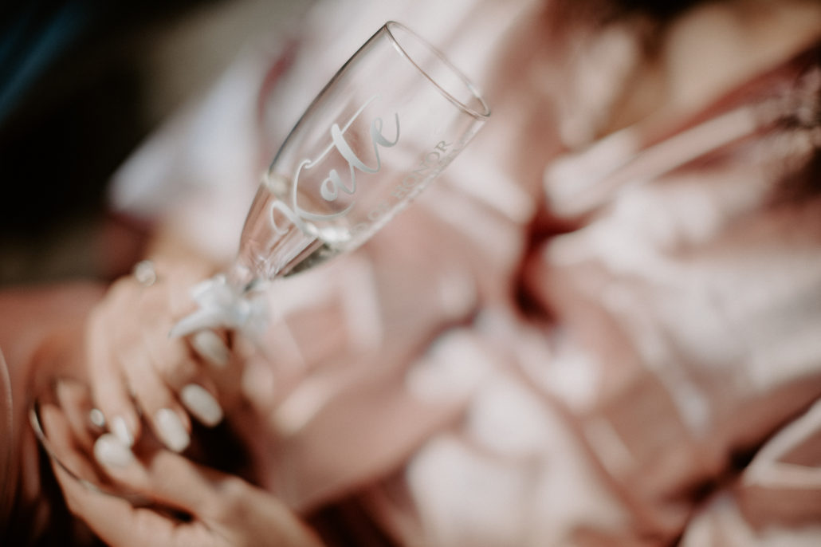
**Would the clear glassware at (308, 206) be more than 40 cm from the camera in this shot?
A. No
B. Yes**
A

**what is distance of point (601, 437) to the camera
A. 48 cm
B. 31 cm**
B

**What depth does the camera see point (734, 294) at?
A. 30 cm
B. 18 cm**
A

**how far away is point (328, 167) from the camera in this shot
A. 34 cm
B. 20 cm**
B

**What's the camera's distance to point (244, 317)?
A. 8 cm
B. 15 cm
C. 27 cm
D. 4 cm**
C

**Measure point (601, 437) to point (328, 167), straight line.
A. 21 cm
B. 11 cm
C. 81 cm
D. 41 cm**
A

